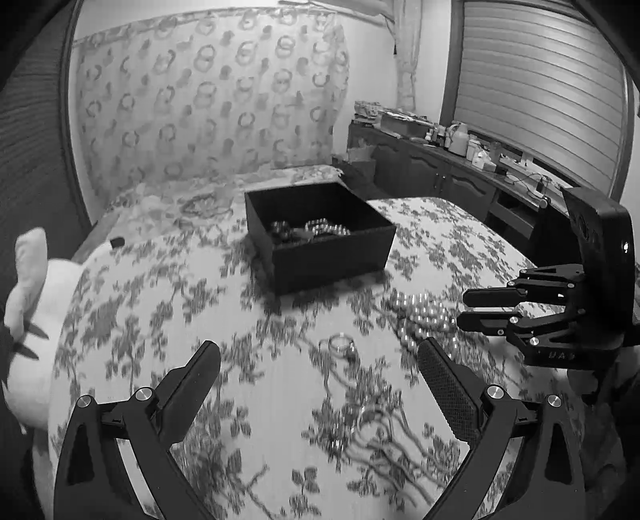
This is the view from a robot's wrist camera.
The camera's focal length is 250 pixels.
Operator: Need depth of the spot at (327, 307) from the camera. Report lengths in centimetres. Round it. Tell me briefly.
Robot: Roughly 23 cm.
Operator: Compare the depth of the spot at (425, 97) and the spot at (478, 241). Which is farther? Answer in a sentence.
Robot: The spot at (425, 97) is further away.
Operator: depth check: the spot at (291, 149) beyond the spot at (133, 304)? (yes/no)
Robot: Yes
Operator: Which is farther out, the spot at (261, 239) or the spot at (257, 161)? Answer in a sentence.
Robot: The spot at (257, 161) sits farther back.
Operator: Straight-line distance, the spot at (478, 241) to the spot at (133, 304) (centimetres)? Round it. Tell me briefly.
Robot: Straight line: 50 cm.
